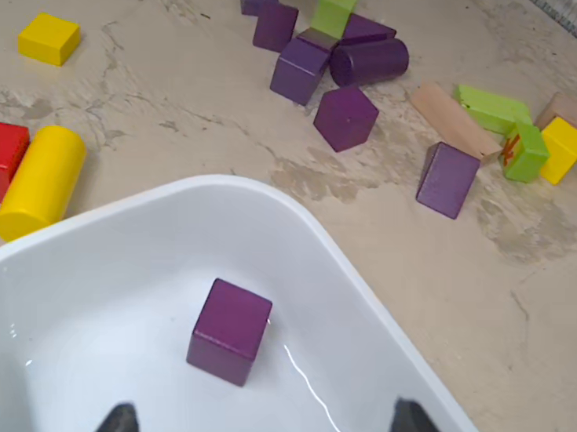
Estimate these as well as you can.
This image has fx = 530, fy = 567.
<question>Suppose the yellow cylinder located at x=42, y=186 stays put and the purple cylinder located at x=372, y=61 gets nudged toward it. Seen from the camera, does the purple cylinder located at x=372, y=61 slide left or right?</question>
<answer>left</answer>
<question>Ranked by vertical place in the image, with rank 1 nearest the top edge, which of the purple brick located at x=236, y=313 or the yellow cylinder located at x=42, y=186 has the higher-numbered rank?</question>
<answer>the purple brick</answer>
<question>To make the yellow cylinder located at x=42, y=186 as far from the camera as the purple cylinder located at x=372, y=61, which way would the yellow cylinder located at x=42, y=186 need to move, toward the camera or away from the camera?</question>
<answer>away from the camera</answer>
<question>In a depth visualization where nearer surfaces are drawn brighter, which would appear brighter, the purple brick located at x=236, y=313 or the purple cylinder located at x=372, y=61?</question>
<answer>the purple brick</answer>
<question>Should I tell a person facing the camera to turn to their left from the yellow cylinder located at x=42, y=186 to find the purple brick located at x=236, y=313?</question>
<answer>yes</answer>
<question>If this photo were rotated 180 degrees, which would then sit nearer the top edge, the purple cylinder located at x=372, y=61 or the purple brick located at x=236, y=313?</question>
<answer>the purple brick</answer>
